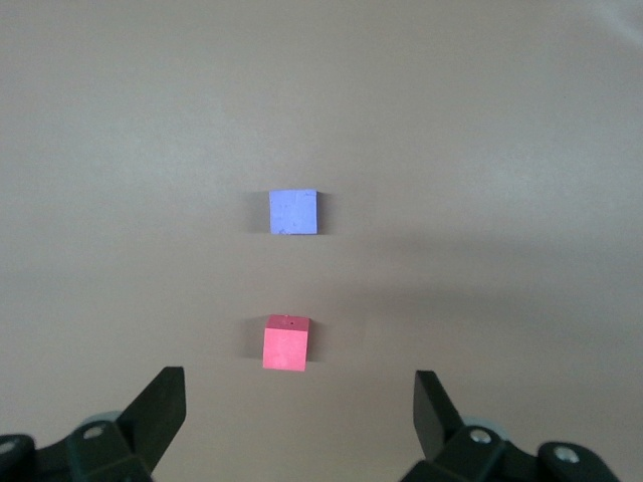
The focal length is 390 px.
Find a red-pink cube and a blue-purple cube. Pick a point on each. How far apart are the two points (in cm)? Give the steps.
Red-pink cube: at (286, 331), depth ≈ 54.0 cm
Blue-purple cube: at (293, 206), depth ≈ 51.7 cm
Offset in the image plane ≈ 17.2 cm
Depth offset = 54.0 - 51.7 = 2.3 cm
Distance = √(offset in the image plane² + depth offset²) = √(17.2² + 2.3²) = 17.4 cm
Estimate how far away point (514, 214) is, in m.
0.582
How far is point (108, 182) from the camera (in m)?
0.568
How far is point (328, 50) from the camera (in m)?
0.549
